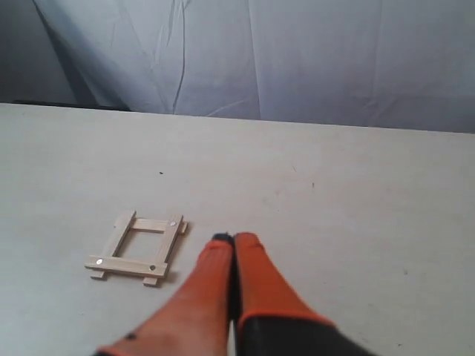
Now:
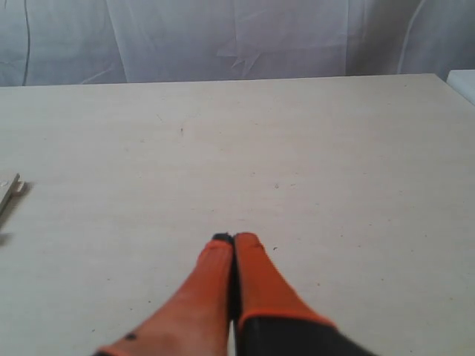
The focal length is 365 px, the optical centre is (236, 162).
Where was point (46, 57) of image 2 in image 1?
[195, 85]
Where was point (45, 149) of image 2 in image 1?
[199, 189]
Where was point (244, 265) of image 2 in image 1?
on the gripper
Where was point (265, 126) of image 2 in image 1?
[397, 191]
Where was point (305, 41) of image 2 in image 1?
[449, 88]
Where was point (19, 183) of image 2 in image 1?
[183, 224]
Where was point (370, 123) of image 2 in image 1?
out of view
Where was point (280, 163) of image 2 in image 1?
[412, 242]
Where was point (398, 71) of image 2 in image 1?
out of view
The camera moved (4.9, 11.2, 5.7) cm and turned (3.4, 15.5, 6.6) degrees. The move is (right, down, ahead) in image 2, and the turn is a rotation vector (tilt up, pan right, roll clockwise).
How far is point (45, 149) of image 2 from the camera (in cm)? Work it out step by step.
Same point in image 1: (199, 189)
Lens distortion: small
With the camera's turn undone = (199, 189) rotated by (-3.4, -15.5, -6.6) degrees = (98, 224)
Shift in y = 224 − 149 = 75 px
Pixels from centre = 224 − 162 = 62 px
Depth = (focal length × move down − pixels from centre × move ahead) ÷ shift = (365 × 11.2 − 62 × 5.7) ÷ 75 = (4088 − 353.4) ÷ 75 = 3734.6 ÷ 75 = 49.8 cm
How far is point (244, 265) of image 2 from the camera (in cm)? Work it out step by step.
Same point in image 1: it moves with the camera, so can't triangulate
Estimated depth ≈ 9.4 cm
